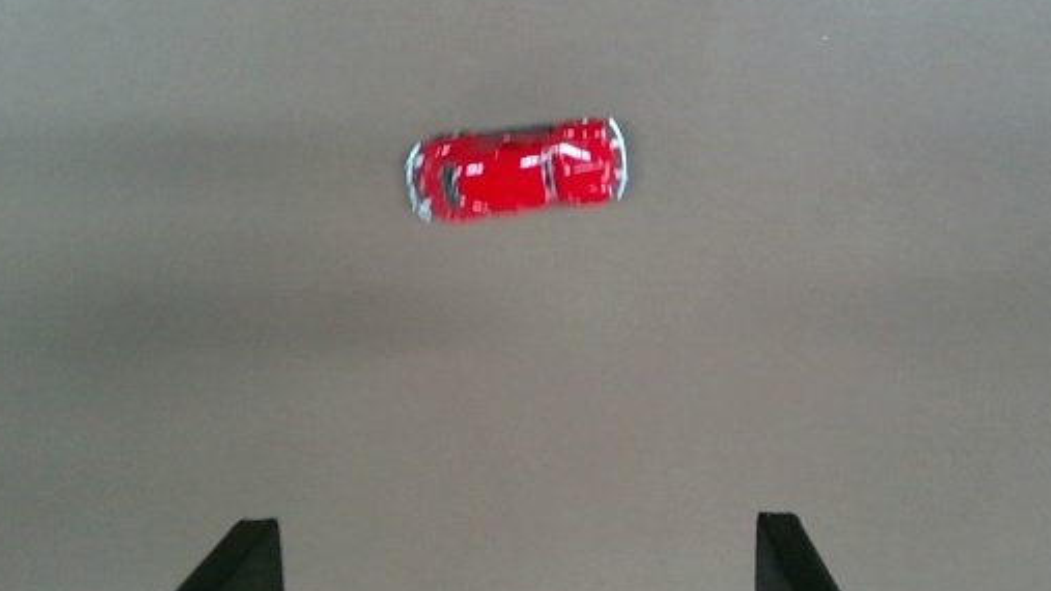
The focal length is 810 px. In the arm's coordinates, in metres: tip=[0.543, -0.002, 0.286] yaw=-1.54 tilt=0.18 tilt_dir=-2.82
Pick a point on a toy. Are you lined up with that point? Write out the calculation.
Toy: at (519, 171)
Where the gripper would land: (526, 209)
Offset right in the picture ≈ -0.003 m
Offset up in the picture ≈ 0.021 m
Picture right, in the arm's axes = (cos(yaw), sin(yaw)) = (cos(-1.54), sin(-1.54)) = (0.031, -1.000)
Picture up, in the arm's axes = (-sin(yaw), cos(yaw)) = (1.000, 0.031)
Move = offset right × picture right + offset up × picture up = -0.003 × (0.031, -1.000) + 0.021 × (1.000, 0.031) = (0.021, 0.004) m
Target = tip + move = (0.543, -0.002) + (0.021, 0.004) = (0.564, 0.002) m
Distance to move = √(0.021² + 0.004²) = 0.021 m
Lined up (within 0.02 m)? 0.021 ≥ 0.02, so no
